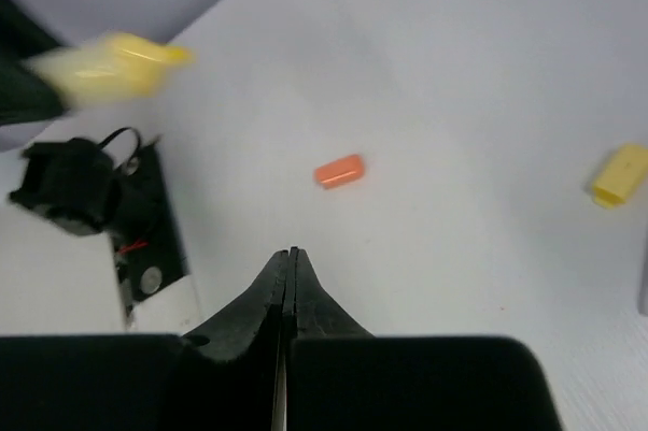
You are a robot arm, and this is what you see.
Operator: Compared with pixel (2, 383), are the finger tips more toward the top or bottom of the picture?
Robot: The finger tips are closer to the top edge than pixel (2, 383).
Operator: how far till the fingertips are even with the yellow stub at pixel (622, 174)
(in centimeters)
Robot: Around 11.8 cm to go.
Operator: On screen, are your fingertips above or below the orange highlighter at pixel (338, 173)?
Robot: The fingertips appear below the orange highlighter at pixel (338, 173) in the picture.
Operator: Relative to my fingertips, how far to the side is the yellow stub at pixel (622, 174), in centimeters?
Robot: Approximately 22.3 cm to the right.
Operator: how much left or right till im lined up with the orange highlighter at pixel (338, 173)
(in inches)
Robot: Probably 1.4 in to the right.
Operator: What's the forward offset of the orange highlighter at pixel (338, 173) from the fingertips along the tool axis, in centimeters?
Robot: Approximately 19.2 cm.
